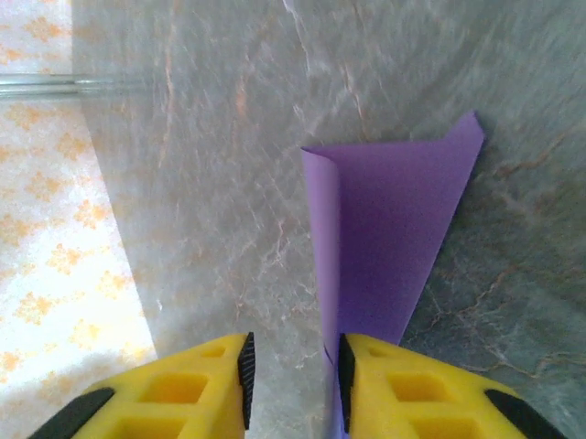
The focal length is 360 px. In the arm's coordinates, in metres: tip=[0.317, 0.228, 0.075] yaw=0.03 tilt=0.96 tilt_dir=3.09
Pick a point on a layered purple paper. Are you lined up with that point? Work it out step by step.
Layered purple paper: at (383, 200)
Where the gripper would land if lowered vertically: (433, 281)
Gap right in the picture ≈ -0.020 m
Gap up in the picture ≈ 0.026 m
Picture right, in the arm's axes = (cos(yaw), sin(yaw)) = (cos(0.03), sin(0.03)) = (1.000, 0.030)
Picture up, in the arm's axes = (-sin(yaw), cos(yaw)) = (-0.030, 1.000)
Move = gap right · picture right + gap up · picture up = -0.020 · (1.000, 0.030) + 0.026 · (-0.030, 1.000) = (-0.021, 0.025) m
Goal = tip + move = (0.317, 0.228) + (-0.021, 0.025) = (0.296, 0.253) m
Distance to move = √((-0.021)² + 0.025²) = 0.033 m
Lined up (within 0.02 m)? 0.033 ≥ 0.02, so no
